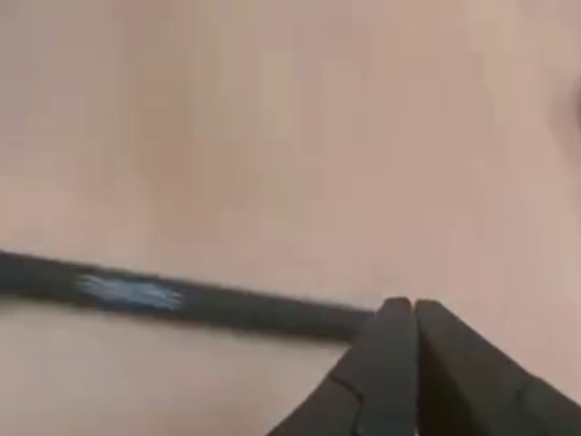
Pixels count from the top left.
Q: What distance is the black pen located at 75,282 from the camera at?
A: 14.2 centimetres
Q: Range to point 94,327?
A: 14.8 centimetres
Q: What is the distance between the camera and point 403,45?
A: 20.1 centimetres
